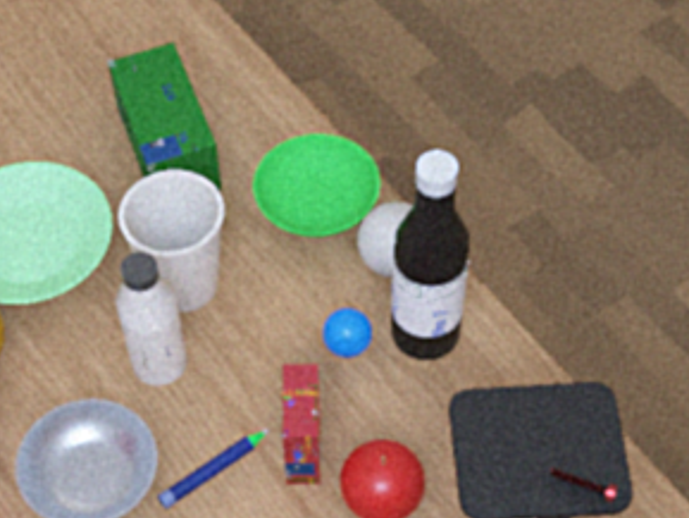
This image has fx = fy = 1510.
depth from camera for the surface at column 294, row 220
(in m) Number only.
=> 1.39
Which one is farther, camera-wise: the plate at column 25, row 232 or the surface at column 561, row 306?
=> surface at column 561, row 306
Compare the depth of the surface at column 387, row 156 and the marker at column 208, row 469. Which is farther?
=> surface at column 387, row 156
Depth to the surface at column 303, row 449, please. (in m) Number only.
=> 1.19
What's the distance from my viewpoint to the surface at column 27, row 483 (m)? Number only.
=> 1.22
